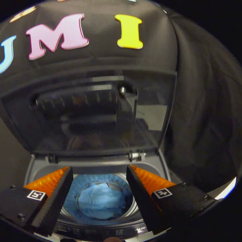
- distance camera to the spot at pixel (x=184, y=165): 60.1 cm
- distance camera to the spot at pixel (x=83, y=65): 53.4 cm
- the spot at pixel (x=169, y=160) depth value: 73.6 cm
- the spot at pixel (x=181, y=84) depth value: 62.5 cm
